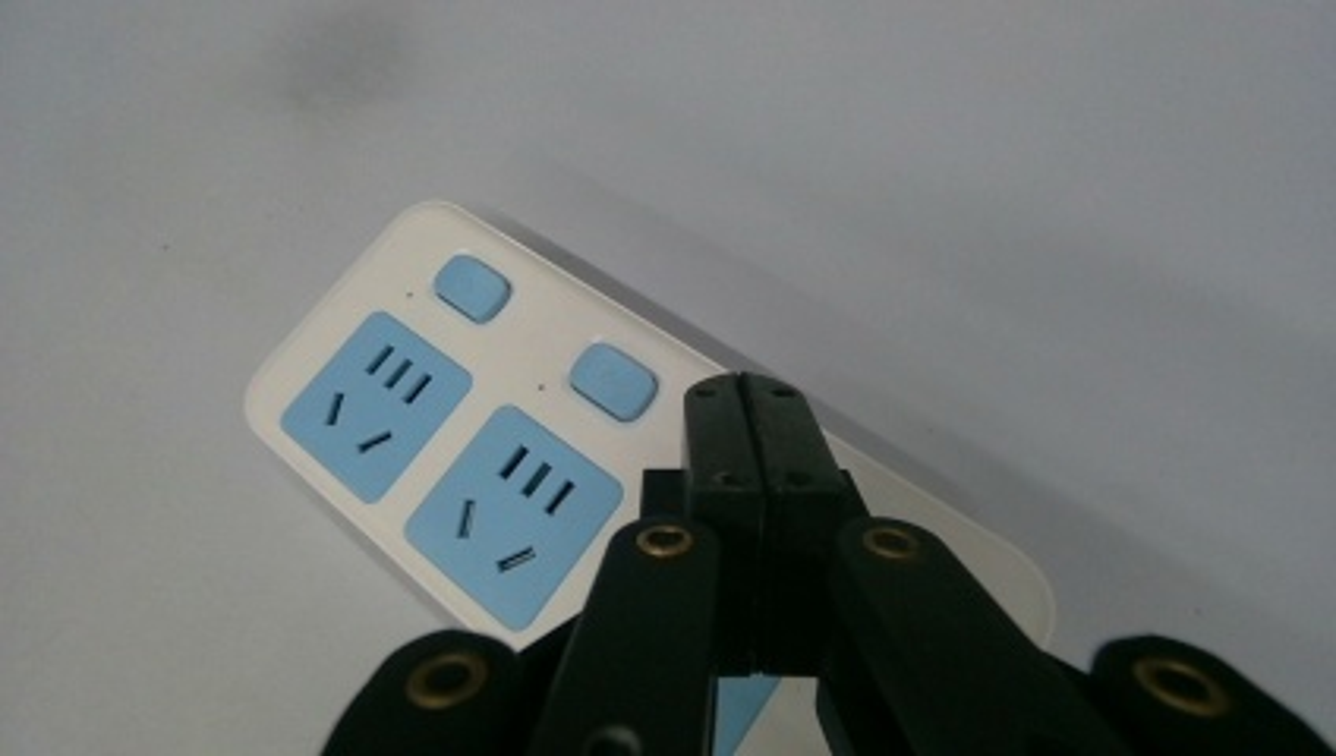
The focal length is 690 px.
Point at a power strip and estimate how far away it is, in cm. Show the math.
Pixel: (379, 458)
Edges: (379, 547), (569, 272)
Apparent size = √((569 - 379)² + (547 - 272)²) = 334 px
Physical size ≈ 7.0 cm
Depth = focal length × physical size / apparent size = 690 × 7.0 / 334 = 14.5 cm
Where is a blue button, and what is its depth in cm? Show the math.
Pixel: (612, 379)
Edges: (598, 404), (630, 356)
Apparent size = √((630 - 598)² + (404 - 356)²) = 58 px
Physical size ≈ 1.2 cm
Depth = focal length × physical size / apparent size = 690 × 1.2 / 58 = 14.3 cm
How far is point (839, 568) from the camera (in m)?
0.068
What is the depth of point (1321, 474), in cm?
14.2
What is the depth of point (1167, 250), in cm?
16.2
